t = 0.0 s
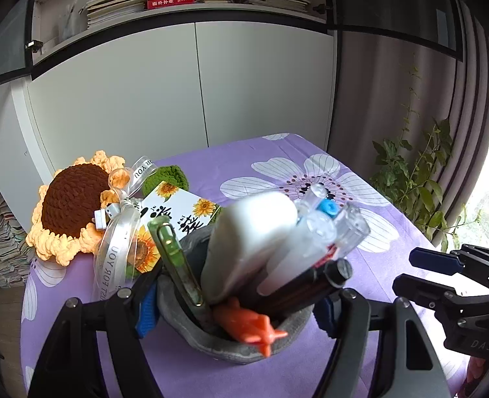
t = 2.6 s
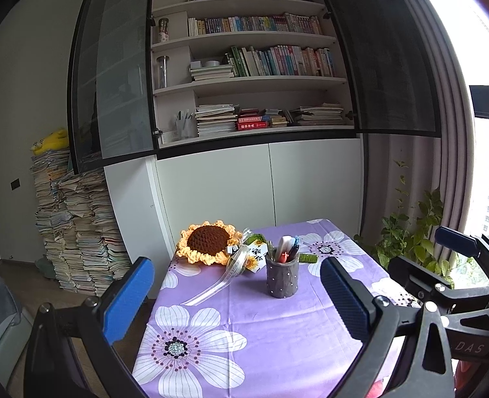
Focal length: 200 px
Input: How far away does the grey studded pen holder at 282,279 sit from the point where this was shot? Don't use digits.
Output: Three hundred eighty-six millimetres
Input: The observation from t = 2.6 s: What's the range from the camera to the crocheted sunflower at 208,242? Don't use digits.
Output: Five hundred sixty-three millimetres
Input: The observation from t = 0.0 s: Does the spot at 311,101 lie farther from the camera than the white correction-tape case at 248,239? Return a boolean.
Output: True
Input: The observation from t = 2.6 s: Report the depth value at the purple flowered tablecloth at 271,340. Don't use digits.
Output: Two hundred ninety-five millimetres
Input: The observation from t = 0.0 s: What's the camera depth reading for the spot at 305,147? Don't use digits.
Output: Three hundred ninety-five millimetres
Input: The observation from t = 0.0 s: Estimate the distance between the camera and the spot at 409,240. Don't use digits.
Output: Two hundred millimetres
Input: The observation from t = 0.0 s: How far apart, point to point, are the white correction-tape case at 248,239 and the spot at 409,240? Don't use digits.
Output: Two hundred seventy-five millimetres
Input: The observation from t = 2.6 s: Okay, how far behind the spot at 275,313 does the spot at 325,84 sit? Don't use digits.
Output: Five hundred sixty millimetres
